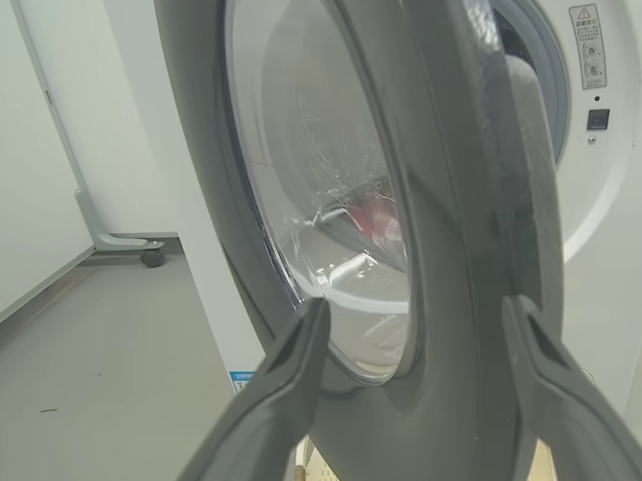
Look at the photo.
Work out whether point (x=503, y=381) or point (x=555, y=23) is the more distant one.
point (x=555, y=23)

distance point (x=103, y=227) and point (x=146, y=118)
Round it.
about 0.88 meters

For this image, determine the depth of point (x=129, y=249). Round it.
about 1.28 meters

Please compute the straight-line distance between point (x=116, y=174) and point (x=555, y=23). Round it.
about 1.09 meters

Can you see whether point (x=103, y=227) or point (x=146, y=118) is farther from the camera?
point (x=103, y=227)

Judge whether point (x=116, y=174) lies more than 2 meters away from the camera. (Y/N)
N

